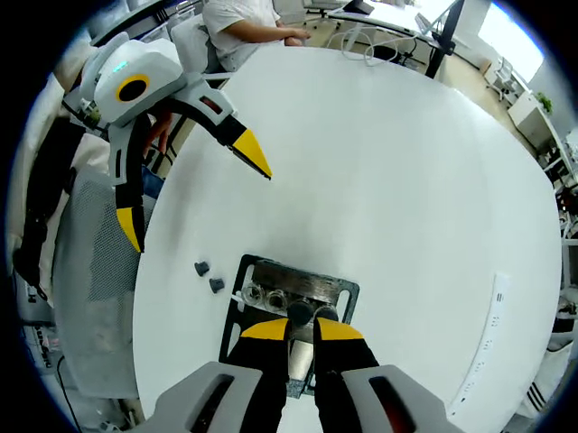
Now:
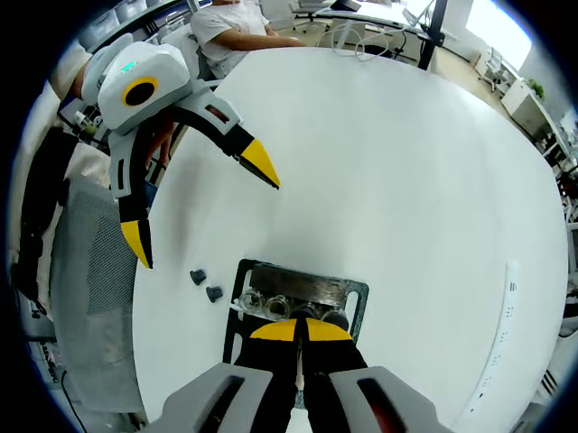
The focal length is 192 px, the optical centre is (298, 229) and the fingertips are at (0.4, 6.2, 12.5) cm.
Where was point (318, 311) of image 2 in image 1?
[312, 306]
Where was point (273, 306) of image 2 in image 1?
[272, 299]
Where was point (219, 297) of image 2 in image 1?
[221, 289]
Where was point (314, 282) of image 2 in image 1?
[310, 280]
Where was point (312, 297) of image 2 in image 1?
[307, 293]
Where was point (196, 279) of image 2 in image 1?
[200, 270]
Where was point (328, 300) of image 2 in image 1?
[321, 297]
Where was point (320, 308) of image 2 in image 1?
[314, 303]
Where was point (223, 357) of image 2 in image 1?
[221, 347]
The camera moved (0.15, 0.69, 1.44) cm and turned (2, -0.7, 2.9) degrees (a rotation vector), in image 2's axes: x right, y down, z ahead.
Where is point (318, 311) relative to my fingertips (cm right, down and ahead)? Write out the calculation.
Match in image 1: (312, 306)
Lens distortion: small
Without the rotation = (312, 306) rotated by (-2, 0.7, -2.9) degrees = (319, 313)
Disparity in y = 313 - 311 = 2 px, too small to triangulate
Estimated depth ≈ 14.0 cm
Right of the camera ≈ 1.5 cm
Down from the camera ≈ 6.5 cm
Offset = (right, down, depth) - fingertips = (1.5, 6.5, 14.0) - (0.4, 6.2, 12.5) = (1.1, 0.3, 1.5) cm
Between the fingers? maybe
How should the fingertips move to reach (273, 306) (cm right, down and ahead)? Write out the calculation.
Match in image 1: (272, 299)
Lens distortion: small
Without the rotation = (272, 299) rotated by (-2, 0.7, -2.9) degrees = (278, 308)
Disparity in x = 278 - 273 = 5 px, too small to triangulate
Estimated depth ≈ 14.3 cm
Right of the camera ≈ -2.0 cm
Down from the camera ≈ 6.1 cm
Offset = (right, down, depth) - fingertips = (-2.0, 6.1, 14.3) - (0.4, 6.2, 12.5) = (-2.4, -0.1, 1.8) cm
Between the fingers? no
